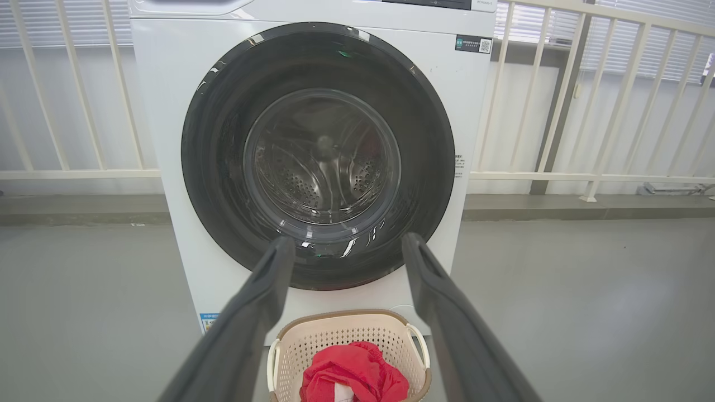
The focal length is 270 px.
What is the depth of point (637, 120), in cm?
158.7
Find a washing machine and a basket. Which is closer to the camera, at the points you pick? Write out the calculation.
Washing machine: at (314, 95), depth ≈ 48.5 cm
Basket: at (314, 333), depth ≈ 64.3 cm
Compare the depths: 48.5 < 64.3
Closer to the camera: washing machine
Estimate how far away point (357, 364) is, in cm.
52.6
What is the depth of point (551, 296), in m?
0.952
